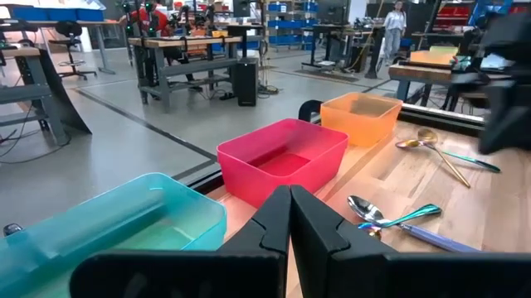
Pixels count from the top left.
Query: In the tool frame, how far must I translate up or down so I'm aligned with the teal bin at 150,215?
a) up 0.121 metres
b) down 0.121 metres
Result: b) down 0.121 metres
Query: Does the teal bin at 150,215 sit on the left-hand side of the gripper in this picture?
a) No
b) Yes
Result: b) Yes
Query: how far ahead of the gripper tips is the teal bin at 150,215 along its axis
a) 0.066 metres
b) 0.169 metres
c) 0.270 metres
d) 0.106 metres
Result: b) 0.169 metres
